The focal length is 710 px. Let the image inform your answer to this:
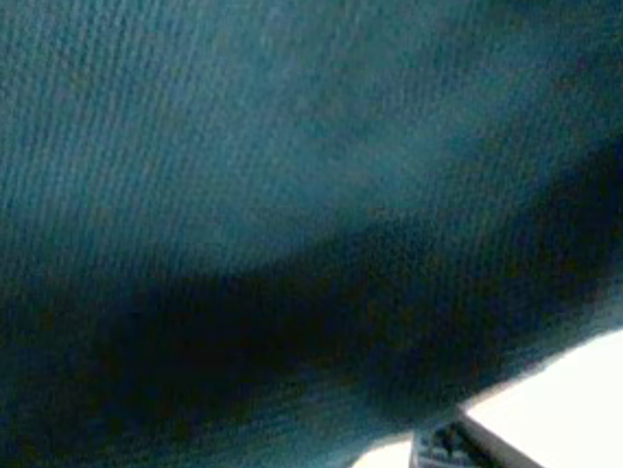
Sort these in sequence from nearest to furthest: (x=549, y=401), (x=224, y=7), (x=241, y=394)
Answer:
1. (x=224, y=7)
2. (x=241, y=394)
3. (x=549, y=401)

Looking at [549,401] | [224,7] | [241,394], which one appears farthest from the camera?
[549,401]

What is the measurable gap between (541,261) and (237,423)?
0.037 metres

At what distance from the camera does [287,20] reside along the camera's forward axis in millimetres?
62

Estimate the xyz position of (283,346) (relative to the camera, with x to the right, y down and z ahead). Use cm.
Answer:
(-0.4, 1.3, 8.2)

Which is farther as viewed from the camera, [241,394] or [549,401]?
[549,401]

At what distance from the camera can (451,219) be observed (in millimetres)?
82

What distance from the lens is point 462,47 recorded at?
71 millimetres

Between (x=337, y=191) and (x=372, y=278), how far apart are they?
13mm

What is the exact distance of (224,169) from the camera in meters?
0.069

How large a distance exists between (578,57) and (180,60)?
0.130 feet

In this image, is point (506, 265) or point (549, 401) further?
point (549, 401)

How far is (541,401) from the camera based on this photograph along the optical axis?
0.127 metres

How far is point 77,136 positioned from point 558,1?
4.6 cm

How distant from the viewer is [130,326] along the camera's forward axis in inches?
3.06

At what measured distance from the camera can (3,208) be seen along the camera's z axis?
0.064m

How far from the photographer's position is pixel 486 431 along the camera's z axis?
8.8 cm

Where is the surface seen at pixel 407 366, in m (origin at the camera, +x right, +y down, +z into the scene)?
(0.010, 0.015, 0.085)

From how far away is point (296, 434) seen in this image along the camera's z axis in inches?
3.17

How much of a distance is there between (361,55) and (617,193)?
3.4cm

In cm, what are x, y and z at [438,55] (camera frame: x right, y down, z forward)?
(1.2, -1.7, 7.0)

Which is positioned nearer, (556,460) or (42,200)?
(42,200)

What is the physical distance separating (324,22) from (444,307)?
37 mm
